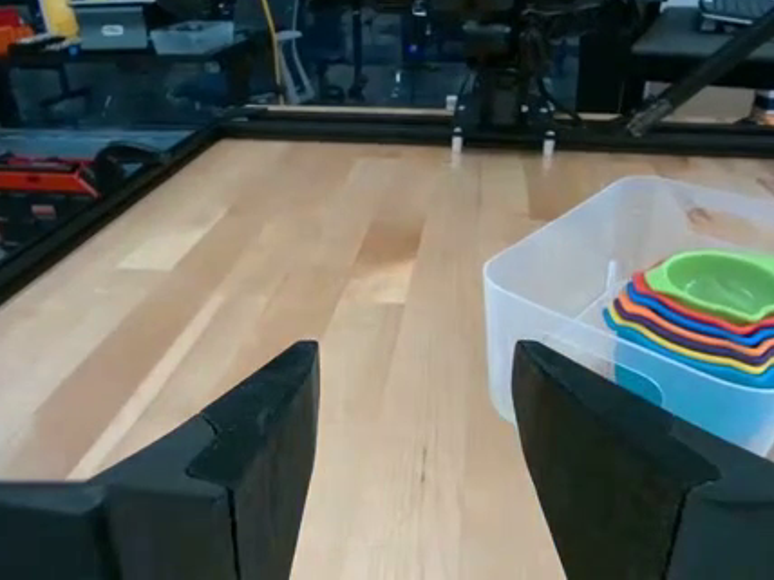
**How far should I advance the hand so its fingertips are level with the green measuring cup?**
Roughly 17.0 centimetres ahead of the tips.

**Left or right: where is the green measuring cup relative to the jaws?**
right

